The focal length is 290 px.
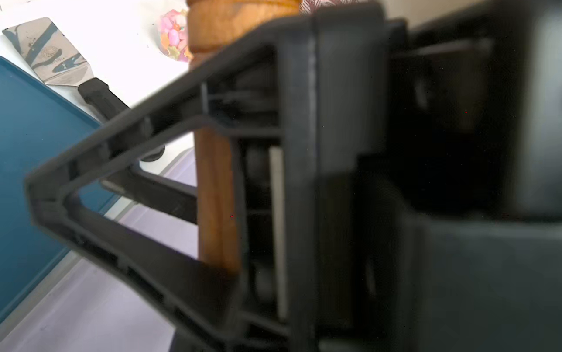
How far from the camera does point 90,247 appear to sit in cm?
7.0

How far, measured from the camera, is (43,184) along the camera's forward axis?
65 mm

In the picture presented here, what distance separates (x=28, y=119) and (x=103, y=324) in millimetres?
225

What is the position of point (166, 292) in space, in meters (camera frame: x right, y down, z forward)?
(-0.024, 0.023, 0.061)

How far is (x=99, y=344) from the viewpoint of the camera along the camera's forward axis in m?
0.216

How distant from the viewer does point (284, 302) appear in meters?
0.049

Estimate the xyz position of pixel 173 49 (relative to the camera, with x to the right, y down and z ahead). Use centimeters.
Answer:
(-15.9, -17.4, 39.8)

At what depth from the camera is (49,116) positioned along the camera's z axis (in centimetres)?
29.0

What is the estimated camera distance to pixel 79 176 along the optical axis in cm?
6.3

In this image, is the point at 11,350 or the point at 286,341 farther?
the point at 11,350

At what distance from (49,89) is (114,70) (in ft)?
0.282

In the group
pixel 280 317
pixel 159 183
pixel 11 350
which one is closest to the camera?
pixel 280 317

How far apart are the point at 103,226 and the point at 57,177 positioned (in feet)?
0.052

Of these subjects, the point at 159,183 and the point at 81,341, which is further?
the point at 81,341

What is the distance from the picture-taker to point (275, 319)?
0.171 ft

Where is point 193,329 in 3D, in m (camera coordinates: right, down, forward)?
(-0.019, 0.030, 0.062)

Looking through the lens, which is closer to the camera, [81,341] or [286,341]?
[286,341]

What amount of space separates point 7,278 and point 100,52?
0.964 ft

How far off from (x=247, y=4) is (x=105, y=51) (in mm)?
418

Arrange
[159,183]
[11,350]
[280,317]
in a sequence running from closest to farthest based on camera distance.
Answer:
[280,317], [159,183], [11,350]

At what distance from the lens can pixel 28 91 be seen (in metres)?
0.297

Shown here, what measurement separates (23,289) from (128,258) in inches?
9.25

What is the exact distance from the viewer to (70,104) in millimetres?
298
